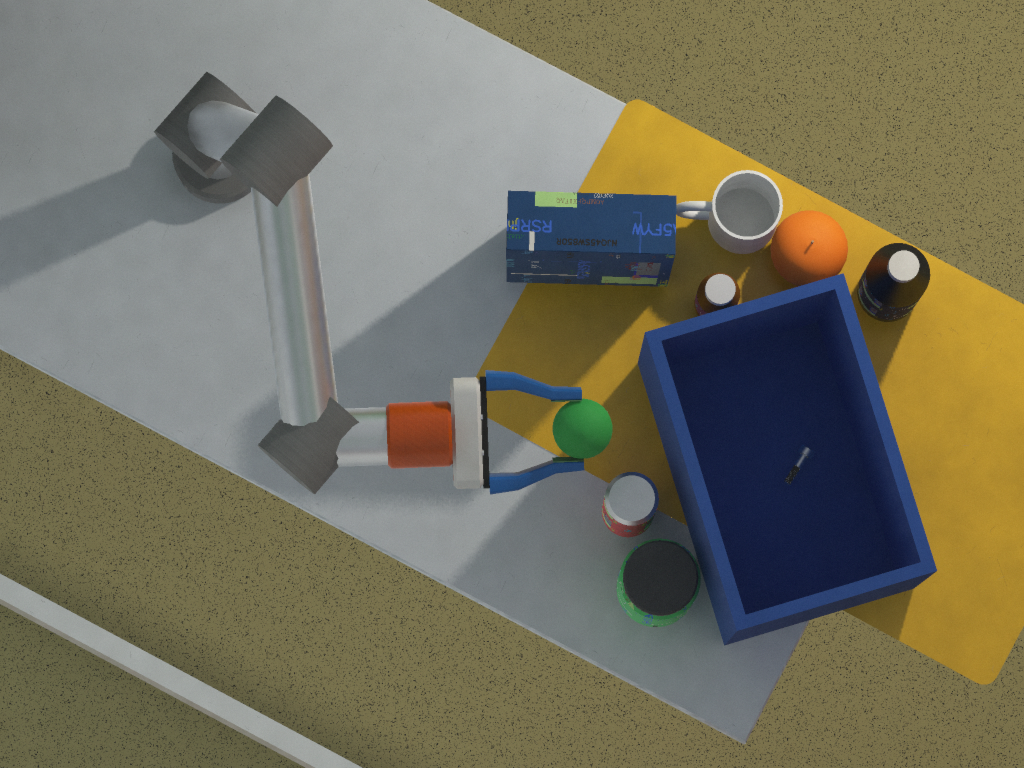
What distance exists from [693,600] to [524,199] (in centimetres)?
42.6

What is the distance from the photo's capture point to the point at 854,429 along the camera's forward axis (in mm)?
3909

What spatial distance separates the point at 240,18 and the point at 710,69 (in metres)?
1.05

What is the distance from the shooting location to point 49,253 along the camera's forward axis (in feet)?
13.00

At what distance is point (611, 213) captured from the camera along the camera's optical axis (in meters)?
3.76

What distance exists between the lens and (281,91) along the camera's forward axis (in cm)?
398.6

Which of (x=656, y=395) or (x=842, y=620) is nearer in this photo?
(x=656, y=395)

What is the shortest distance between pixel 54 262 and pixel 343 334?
0.30 meters

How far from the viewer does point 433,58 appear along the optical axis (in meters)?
3.99

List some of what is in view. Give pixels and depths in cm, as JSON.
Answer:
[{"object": "bottle", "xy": [716, 293], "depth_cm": 385.6}, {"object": "box", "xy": [590, 238], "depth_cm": 376.1}]

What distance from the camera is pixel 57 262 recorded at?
3962 mm

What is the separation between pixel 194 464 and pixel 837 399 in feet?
3.78

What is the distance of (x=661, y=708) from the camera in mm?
4793

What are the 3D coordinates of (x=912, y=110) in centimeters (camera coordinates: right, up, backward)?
(50.5, 34.5, -489.1)

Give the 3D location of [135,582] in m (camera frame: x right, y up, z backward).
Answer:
(-0.467, -0.246, -4.813)

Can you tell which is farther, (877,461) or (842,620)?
(842,620)

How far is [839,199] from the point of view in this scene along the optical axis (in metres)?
4.88

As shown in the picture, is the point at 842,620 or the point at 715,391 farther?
the point at 842,620
